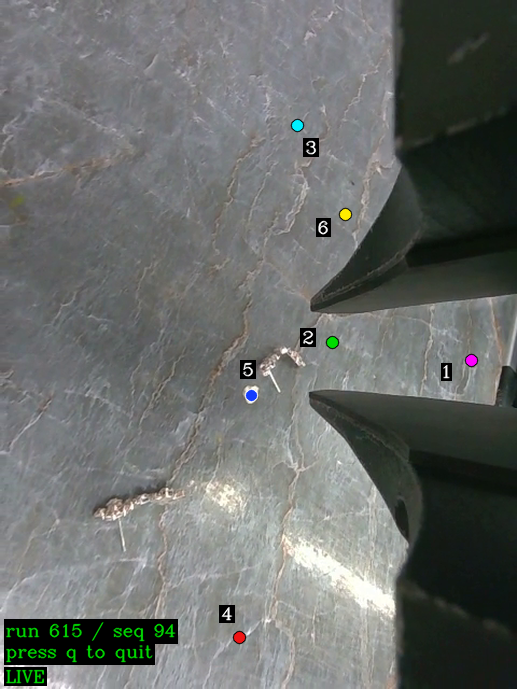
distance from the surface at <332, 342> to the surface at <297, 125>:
10.8 cm
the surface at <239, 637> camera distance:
13.9 cm
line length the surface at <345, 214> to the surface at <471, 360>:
12.3 cm
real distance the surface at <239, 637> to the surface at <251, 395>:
8.1 cm
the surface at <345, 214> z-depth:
21.3 cm
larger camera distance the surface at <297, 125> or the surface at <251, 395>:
the surface at <297, 125>
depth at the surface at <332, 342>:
19.0 cm
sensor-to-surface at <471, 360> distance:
25.7 cm
